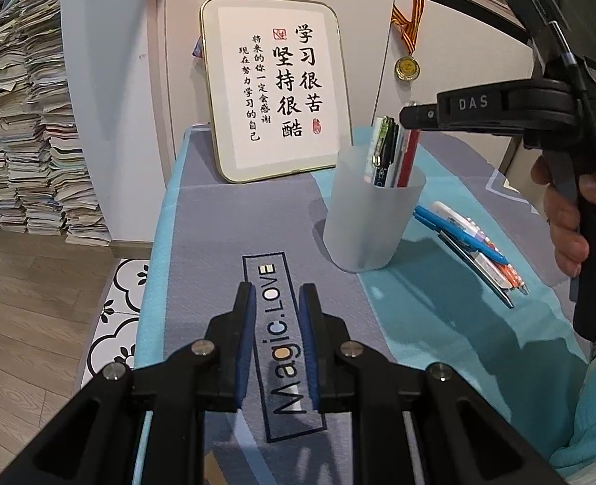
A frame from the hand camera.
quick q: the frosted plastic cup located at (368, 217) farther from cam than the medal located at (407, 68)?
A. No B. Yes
A
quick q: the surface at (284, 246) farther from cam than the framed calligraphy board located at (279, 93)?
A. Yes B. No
B
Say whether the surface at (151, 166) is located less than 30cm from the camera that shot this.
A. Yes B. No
B
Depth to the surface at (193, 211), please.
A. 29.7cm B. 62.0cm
A
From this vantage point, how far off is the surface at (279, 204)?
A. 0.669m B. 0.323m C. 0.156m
B
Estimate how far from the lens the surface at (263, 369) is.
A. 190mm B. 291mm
A
